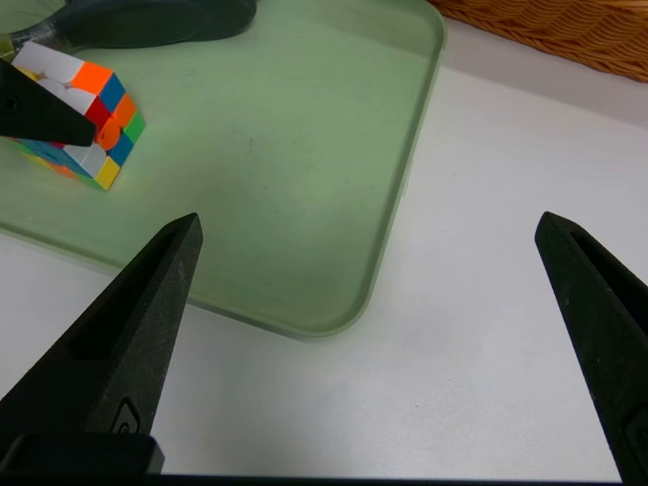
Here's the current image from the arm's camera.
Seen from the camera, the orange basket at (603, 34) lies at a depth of 0.30 m.
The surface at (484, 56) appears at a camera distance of 0.34 m.
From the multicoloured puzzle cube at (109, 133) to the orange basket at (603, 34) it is 0.34 m.
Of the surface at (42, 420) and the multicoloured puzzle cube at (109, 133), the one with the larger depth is the multicoloured puzzle cube at (109, 133).
